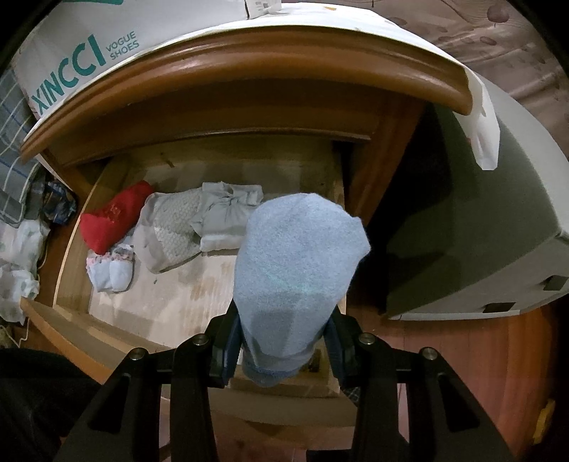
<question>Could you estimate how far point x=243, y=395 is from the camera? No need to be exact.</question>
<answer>From where the picture was taken, point x=243, y=395 is about 13 centimeters away.</answer>
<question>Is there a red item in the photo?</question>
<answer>Yes, there is.</answer>
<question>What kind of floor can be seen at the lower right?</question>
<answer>It is a reddish-brown floor that looks like wood.</answer>
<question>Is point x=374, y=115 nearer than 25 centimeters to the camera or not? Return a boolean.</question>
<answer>True</answer>
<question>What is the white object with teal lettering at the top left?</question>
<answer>A shoe box</answer>
